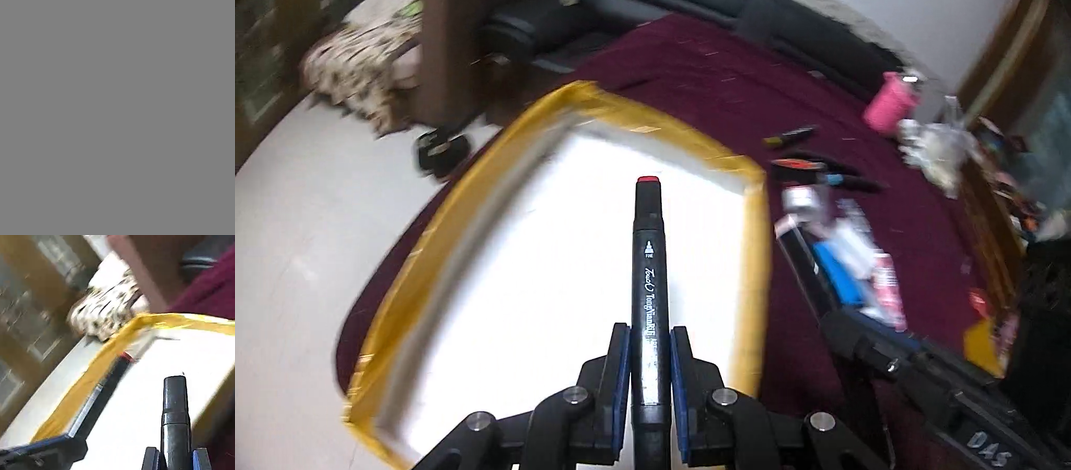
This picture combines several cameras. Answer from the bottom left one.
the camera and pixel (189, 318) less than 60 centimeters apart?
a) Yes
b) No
a)
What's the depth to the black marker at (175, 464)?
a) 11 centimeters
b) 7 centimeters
a)
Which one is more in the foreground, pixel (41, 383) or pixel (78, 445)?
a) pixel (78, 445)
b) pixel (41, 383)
a)
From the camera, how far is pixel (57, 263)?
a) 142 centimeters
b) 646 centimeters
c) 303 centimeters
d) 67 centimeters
c)
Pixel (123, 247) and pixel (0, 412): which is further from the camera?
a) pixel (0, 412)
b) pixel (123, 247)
a)
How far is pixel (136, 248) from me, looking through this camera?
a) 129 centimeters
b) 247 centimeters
a)
